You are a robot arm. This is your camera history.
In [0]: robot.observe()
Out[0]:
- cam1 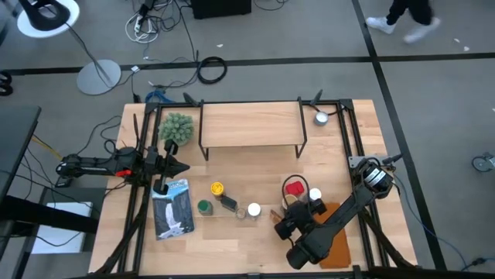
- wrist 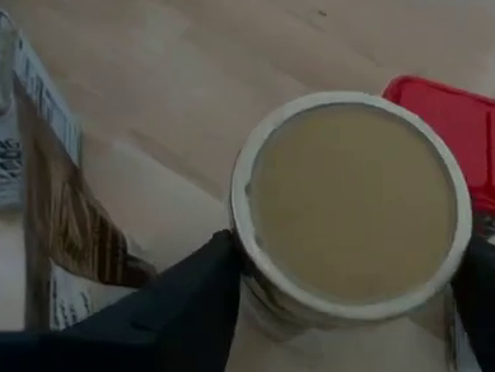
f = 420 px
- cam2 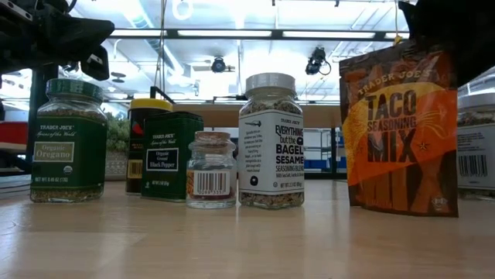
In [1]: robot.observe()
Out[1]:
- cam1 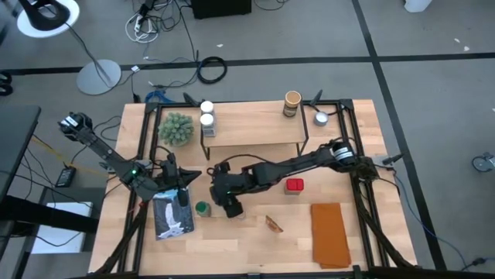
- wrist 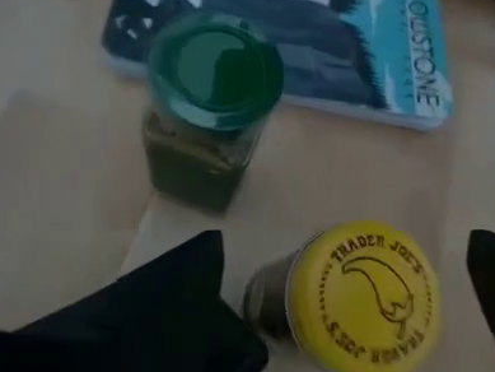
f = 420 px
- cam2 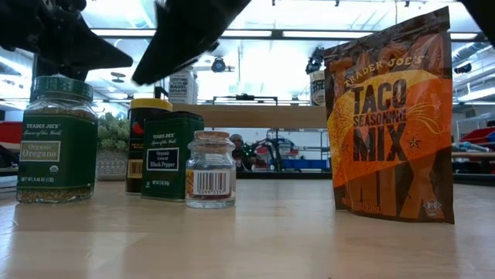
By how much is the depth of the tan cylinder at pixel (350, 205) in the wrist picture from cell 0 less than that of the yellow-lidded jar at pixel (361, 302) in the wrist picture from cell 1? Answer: 1.1 inches
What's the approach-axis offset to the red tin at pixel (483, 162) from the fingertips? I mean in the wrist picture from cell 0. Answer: 1.7 inches
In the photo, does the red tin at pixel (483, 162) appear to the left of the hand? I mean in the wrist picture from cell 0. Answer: No
